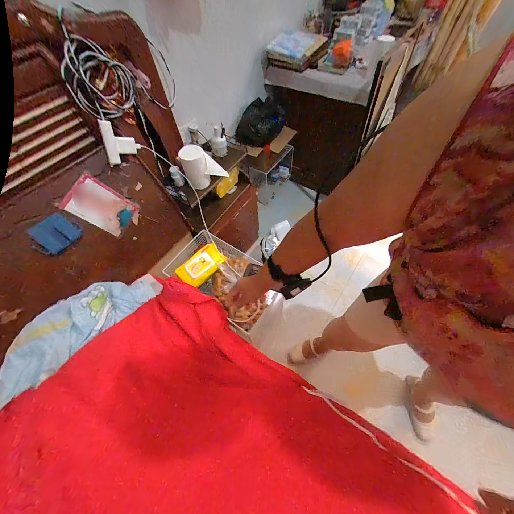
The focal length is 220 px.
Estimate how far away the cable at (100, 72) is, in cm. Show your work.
Opposite edges: (59, 20), (135, 87)
Actual span ~ 27.9 cm
Span in the image = sqrt((135 - 59)**2 + (87 - 20)**2) = 101 px
Depth = focal length * actual span / span in the image = 220 * 27.9 / 101 = 60.8 cm
